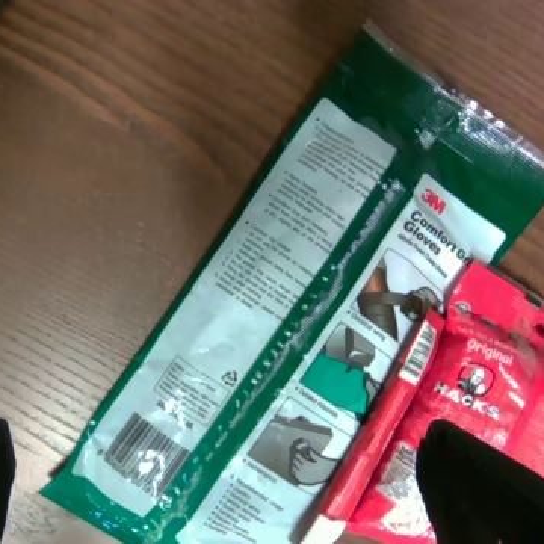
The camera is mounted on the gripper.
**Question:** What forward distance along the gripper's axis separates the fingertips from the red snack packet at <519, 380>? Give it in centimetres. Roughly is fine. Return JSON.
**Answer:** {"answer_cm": 13}

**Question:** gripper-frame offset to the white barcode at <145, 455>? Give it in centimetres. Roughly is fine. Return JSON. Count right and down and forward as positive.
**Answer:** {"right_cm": -3, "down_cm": 13, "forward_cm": 12}

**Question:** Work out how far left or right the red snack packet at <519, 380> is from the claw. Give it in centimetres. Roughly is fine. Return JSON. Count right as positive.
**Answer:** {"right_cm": 16}

